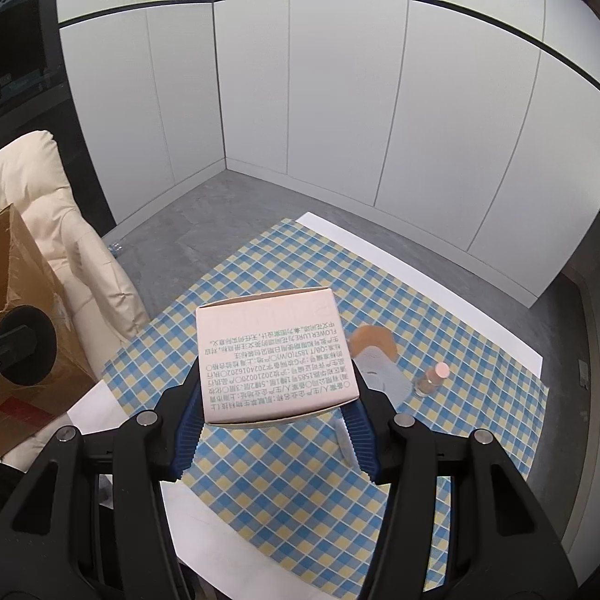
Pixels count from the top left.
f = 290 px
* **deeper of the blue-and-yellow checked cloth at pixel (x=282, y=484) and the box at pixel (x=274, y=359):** The blue-and-yellow checked cloth.
